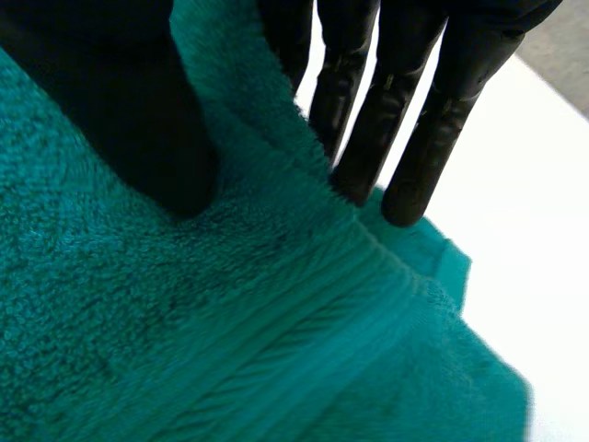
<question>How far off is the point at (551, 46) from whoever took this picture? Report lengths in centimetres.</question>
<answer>52.7 cm</answer>
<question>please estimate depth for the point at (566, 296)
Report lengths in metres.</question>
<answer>0.213 m</answer>
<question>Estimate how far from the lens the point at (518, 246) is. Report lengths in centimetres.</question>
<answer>22.5 cm</answer>
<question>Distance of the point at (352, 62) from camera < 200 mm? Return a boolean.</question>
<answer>True</answer>
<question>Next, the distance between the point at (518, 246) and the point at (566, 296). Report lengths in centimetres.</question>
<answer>3.7 cm</answer>
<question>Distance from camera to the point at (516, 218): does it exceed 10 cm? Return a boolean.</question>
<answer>True</answer>
